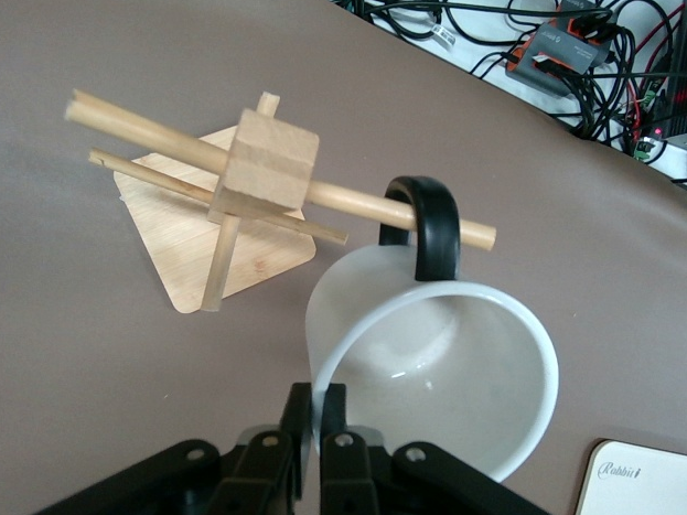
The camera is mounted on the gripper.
| the surface at x=365, y=98 range from camera | 498 mm |
| point-to-point distance the surface at x=260, y=432–the surface at x=404, y=161 | 440 mm |
| depth reading for the surface at x=260, y=432 | 121 mm |
